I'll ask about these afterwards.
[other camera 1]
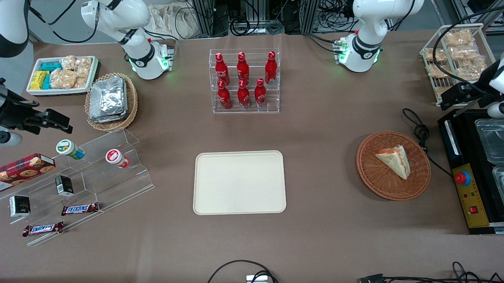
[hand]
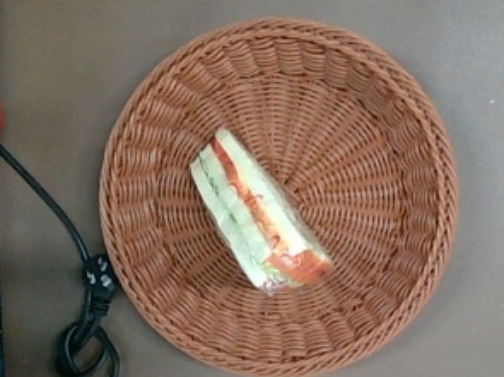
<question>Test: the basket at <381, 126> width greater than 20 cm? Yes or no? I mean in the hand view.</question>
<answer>Yes</answer>
